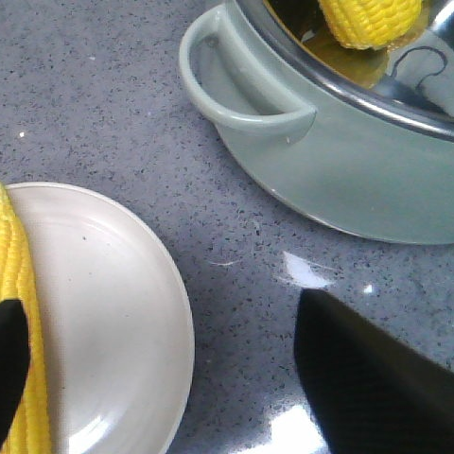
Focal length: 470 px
**What's the spacing between the jaw tips and the cream plate seen at (116, 312) (mm)? Format: JSON**
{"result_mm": 172}

**Report the horizontal and vertical correction that brings the gripper in line with the pot seen at (368, 155). Use mm. Format: JSON Positive means right and down.**
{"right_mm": 92, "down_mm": -16}

**How far ahead of the fingertips is the pot seen at (368, 155), measured along the gripper's pointing direction (mm)? Format: JSON**
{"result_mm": 101}

